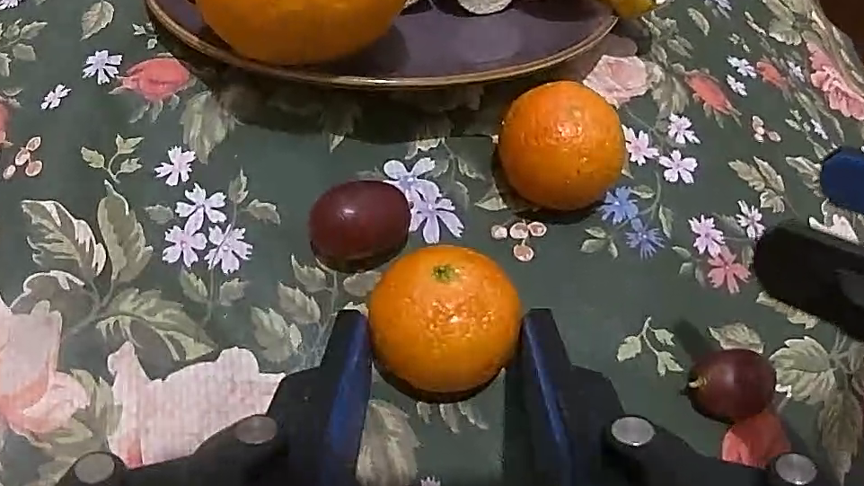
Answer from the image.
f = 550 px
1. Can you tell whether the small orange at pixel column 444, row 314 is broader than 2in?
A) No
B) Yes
A
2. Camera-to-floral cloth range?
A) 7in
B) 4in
B
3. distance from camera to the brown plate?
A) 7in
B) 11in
A
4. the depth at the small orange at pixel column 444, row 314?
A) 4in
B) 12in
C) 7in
A
